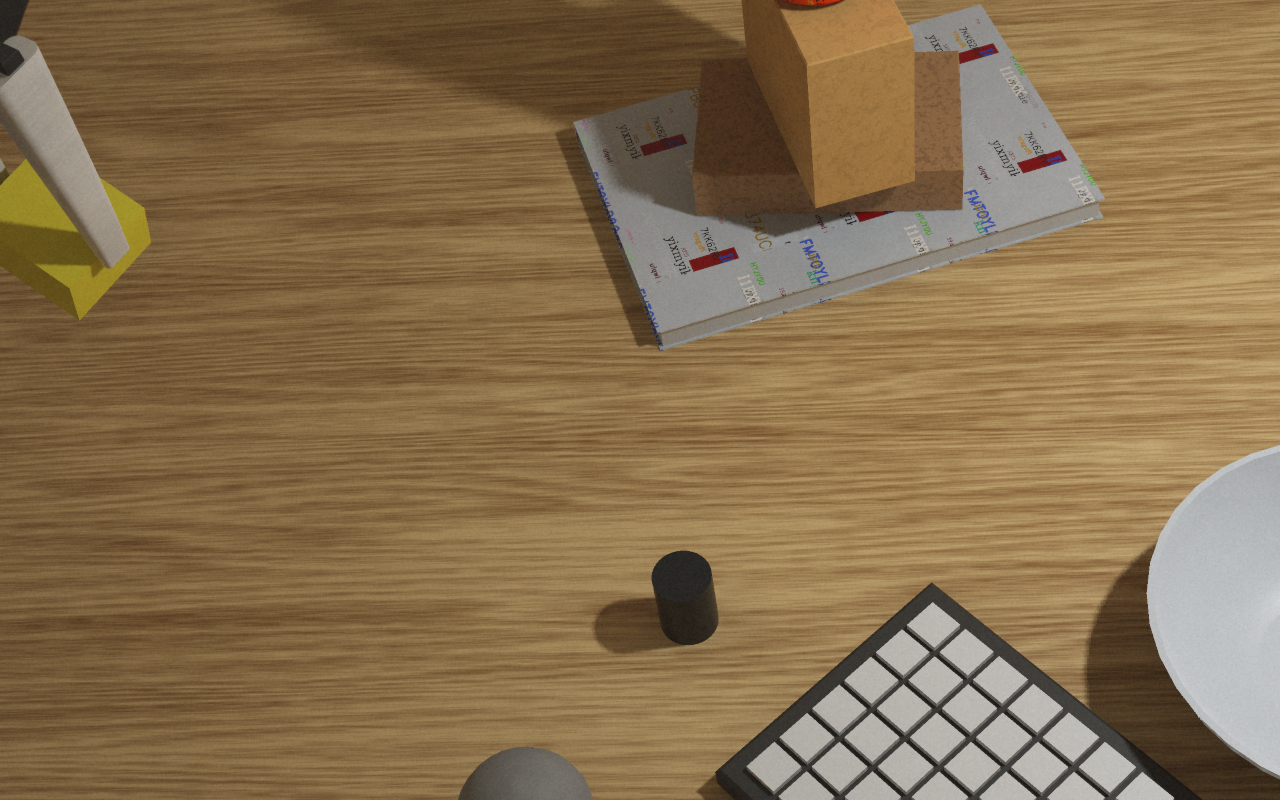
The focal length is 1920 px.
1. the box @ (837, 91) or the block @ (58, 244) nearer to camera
block
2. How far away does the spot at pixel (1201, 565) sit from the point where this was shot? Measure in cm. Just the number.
81.6
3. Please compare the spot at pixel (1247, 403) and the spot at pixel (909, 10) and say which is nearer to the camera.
spot at pixel (1247, 403)
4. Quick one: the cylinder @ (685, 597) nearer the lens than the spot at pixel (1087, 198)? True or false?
true
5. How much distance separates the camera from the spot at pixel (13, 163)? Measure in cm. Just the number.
109.8
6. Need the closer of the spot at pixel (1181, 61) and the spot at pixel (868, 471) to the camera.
spot at pixel (868, 471)
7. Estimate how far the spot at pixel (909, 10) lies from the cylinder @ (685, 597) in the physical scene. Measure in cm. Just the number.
42.8
